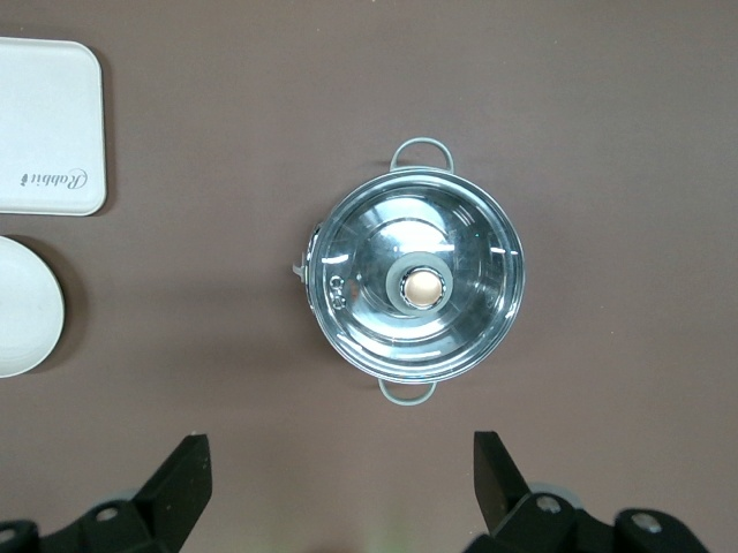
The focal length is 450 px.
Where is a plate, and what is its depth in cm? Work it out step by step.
Location: (31, 302)
Opposite edges: (32, 251), (32, 368)
Size in pixels = 368 - 251 = 117 px
True size: about 16.0 cm
Distance = focal length * true size / size in pixels = 450 * 16.0 / 117 = 61.5 cm
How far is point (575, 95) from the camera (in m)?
0.60
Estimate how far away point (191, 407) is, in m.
0.65
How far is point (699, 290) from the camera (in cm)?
64.2
